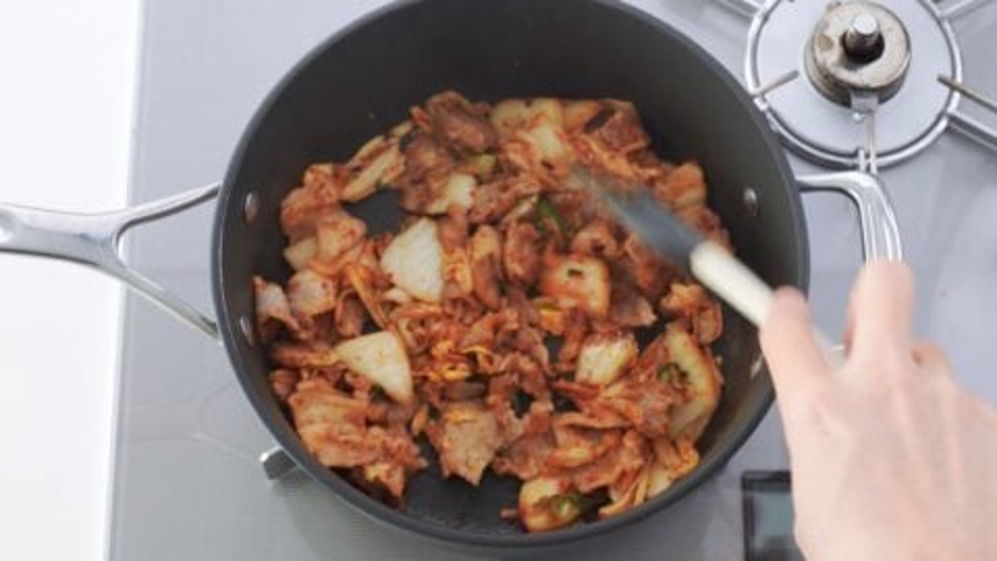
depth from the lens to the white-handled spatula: 0.899 m
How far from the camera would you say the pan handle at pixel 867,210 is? 0.864 m
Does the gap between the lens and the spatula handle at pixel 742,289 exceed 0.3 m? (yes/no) yes
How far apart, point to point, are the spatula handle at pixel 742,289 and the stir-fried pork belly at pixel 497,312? 0.179 m
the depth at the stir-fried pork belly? 0.964 m
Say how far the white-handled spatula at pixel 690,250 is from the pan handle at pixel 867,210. 0.085 m
